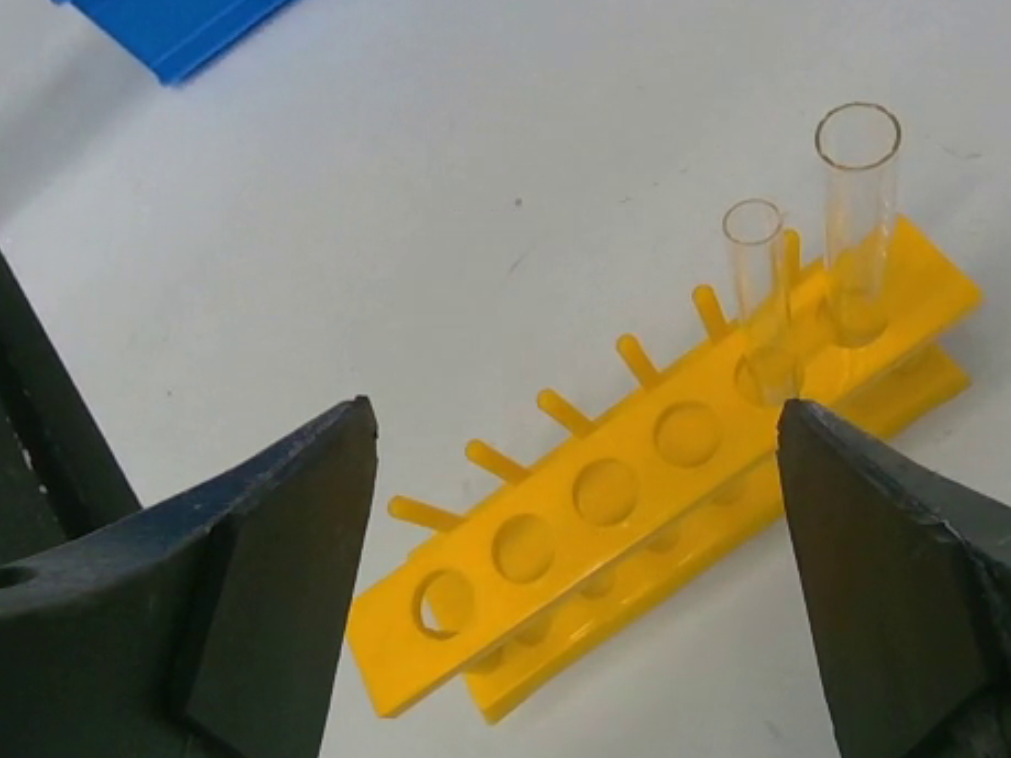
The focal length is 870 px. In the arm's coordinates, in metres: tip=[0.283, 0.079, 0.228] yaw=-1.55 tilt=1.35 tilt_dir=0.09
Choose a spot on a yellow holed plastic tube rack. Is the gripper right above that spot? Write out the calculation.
Yellow holed plastic tube rack: pixel (657, 485)
Going straight down, the gripper lands at: (733, 595)
Gap right in the image ≈ -0.012 m
Gap up in the image ≈ 0.022 m
Image right, in the arm's axes = (cos(yaw), sin(yaw)) = (cos(-1.55), sin(-1.55)) = (0.021, -1.000)
Image up, in the arm's axes = (-sin(yaw), cos(yaw)) = (1.000, 0.021)
Move = gap right × image right + gap up × image up = -0.012 × (0.021, -1.000) + 0.022 × (1.000, 0.021) = (0.022, 0.012) m
Goal = tip + move = (0.283, 0.079) + (0.022, 0.012) = (0.305, 0.091) m
Length of the move = √(0.022² + 0.012²) = 0.025 m
Lined up (within 0.02 m)? 0.025 ≥ 0.02, so no
